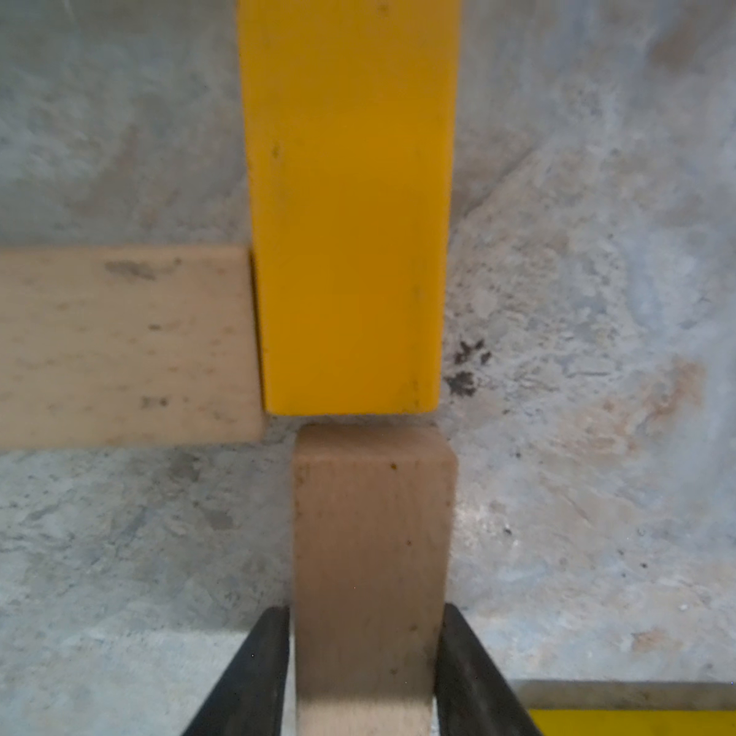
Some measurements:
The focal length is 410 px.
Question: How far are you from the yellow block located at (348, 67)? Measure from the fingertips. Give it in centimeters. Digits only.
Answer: 9.9

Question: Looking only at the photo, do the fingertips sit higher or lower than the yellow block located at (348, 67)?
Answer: lower

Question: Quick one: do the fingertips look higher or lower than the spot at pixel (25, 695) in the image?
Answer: higher

